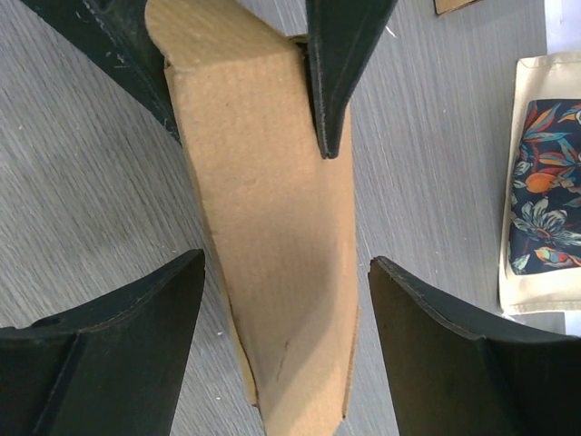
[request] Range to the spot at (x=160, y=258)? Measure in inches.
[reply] 8.8
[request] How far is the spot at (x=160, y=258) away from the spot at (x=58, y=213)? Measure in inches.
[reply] 2.4
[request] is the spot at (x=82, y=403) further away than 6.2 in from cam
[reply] No.
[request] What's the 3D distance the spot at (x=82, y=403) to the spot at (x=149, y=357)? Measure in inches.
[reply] 1.1
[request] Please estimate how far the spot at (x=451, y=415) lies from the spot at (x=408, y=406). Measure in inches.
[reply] 1.0
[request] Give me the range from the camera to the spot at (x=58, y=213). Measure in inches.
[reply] 7.5
